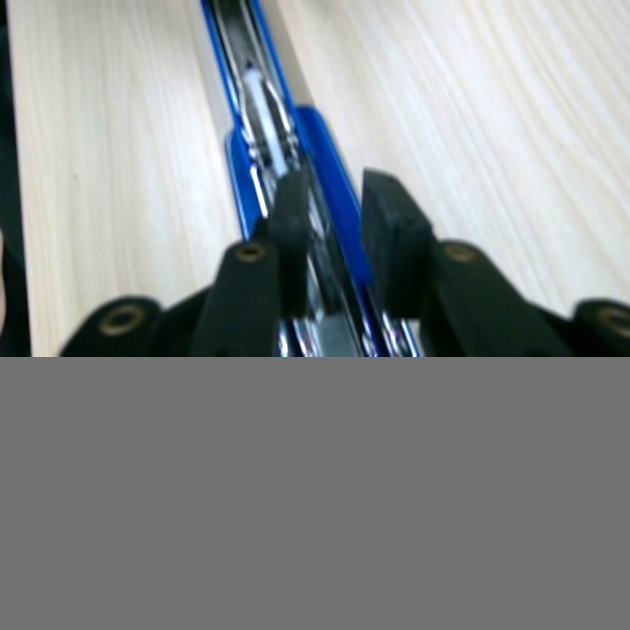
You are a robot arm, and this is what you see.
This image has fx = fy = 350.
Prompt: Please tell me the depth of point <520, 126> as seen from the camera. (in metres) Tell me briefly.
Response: It's roughly 0.166 metres from the lens.

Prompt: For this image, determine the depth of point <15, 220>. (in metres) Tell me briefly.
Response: It's roughly 0.187 metres from the lens.

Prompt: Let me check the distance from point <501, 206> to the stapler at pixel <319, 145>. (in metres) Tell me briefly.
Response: Somewhere around 0.086 metres.

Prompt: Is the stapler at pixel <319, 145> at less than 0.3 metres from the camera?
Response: yes

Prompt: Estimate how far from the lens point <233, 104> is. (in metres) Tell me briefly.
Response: Around 0.143 metres.

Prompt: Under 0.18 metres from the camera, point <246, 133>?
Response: yes

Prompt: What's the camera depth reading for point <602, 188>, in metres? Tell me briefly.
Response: It's 0.156 metres away.

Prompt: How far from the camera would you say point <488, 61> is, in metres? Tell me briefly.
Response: Estimated at 0.176 metres.

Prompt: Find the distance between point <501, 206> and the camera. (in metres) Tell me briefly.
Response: About 0.156 metres from the camera.

